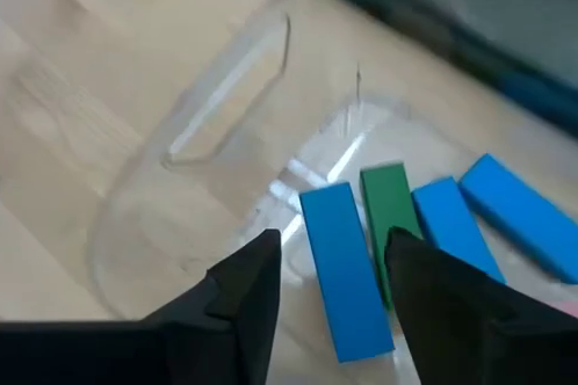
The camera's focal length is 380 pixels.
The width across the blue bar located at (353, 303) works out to 2.9 centimetres.
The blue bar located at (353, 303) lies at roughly 19.0 centimetres from the camera.
